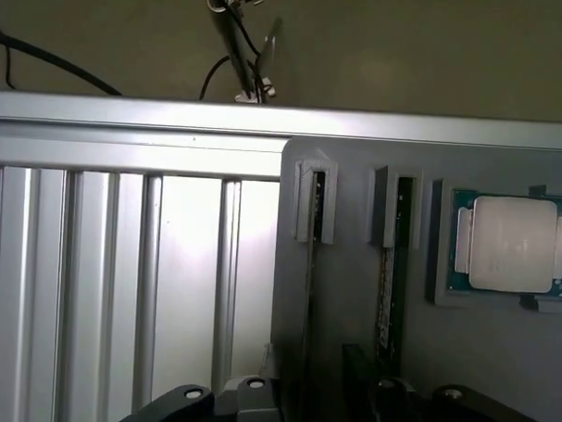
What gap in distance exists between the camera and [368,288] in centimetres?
17.3

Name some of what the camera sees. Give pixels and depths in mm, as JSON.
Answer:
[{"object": "slatted aluminium bench", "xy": [110, 288], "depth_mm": 187}, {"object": "grey holder", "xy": [507, 364], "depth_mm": 172}, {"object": "processor", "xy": [512, 245], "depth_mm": 159}]

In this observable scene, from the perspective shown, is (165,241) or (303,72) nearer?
(165,241)

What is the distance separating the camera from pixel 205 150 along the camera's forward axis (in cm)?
18.4

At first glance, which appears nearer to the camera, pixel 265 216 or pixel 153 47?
pixel 265 216

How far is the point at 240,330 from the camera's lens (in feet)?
0.601

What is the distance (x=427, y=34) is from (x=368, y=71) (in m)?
0.202

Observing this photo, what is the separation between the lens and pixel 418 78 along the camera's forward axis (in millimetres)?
1043

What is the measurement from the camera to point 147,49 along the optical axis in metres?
1.054

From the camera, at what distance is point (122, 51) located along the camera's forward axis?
105.5 centimetres

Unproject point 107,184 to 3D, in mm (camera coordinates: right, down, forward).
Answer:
(-88, -14, 186)

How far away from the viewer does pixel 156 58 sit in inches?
41.45

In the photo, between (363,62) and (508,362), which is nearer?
(508,362)

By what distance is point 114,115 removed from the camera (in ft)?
0.606

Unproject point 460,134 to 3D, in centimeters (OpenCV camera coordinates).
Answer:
(8.9, -3.8, 17.9)

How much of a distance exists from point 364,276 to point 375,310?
0.67 inches

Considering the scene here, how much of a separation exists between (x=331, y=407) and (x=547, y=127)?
174 mm
